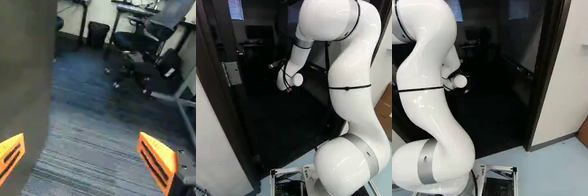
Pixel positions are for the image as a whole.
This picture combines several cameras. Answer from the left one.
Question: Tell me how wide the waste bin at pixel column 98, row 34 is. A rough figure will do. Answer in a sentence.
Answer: It measures about 0.3 m.

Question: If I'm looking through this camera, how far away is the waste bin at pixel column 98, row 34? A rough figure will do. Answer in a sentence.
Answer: That's 2.6 m.

